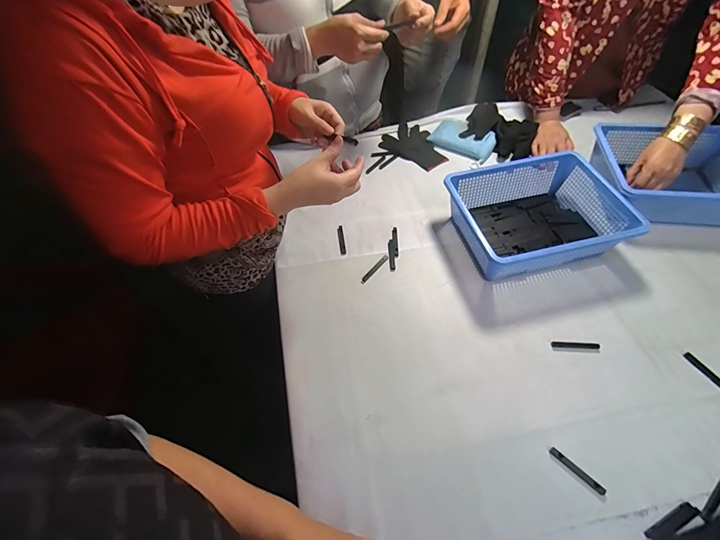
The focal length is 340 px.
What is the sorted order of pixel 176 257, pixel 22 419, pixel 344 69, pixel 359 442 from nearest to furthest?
pixel 22 419
pixel 176 257
pixel 359 442
pixel 344 69

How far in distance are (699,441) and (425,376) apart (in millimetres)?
400

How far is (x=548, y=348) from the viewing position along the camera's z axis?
0.577 m

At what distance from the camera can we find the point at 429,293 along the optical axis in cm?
64.8

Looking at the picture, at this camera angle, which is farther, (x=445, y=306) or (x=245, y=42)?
(x=445, y=306)

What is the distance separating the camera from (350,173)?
19.67 inches

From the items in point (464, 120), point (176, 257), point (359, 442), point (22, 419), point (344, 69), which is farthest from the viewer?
point (464, 120)

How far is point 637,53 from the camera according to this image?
2.864 ft

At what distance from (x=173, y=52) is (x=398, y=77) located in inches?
44.51

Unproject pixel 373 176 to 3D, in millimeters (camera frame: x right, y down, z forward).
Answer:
(35, -244, 874)

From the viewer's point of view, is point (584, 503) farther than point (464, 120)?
No

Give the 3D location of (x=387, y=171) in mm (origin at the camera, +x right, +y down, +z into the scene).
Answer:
(73, -260, 887)

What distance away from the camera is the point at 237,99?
421mm

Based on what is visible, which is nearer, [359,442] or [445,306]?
[359,442]

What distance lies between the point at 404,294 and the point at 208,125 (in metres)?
0.425

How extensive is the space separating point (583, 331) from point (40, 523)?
2.280 feet

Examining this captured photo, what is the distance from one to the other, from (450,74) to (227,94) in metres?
1.154

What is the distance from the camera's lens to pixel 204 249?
46.0 centimetres

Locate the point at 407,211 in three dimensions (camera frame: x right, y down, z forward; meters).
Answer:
(0.111, -0.137, 0.789)

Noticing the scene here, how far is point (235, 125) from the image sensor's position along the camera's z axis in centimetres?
43.7

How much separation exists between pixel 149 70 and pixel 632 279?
0.834 meters

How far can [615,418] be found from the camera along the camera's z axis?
1.686 ft

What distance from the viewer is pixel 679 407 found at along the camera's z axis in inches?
20.37
